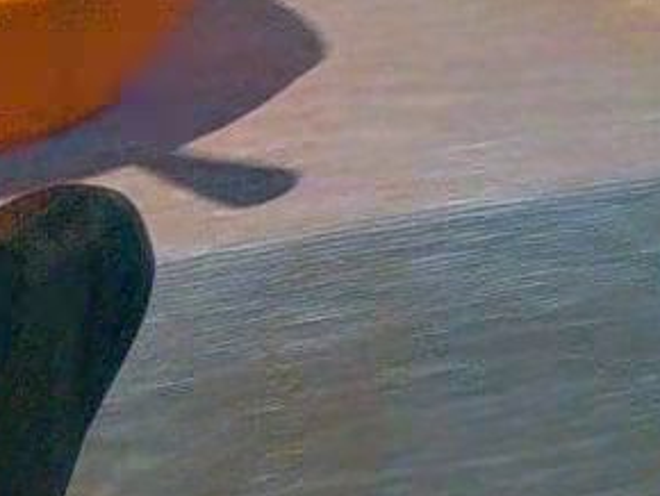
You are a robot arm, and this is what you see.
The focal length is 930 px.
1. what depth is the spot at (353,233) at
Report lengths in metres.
Approximately 0.203 m.
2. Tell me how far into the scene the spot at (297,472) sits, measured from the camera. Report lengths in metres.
The depth is 0.243 m.
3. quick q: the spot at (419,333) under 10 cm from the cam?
no
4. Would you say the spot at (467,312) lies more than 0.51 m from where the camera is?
no
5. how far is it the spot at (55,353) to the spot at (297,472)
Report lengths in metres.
It's about 0.169 m.
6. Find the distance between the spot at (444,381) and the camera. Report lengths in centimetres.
Depth: 23.5 cm.
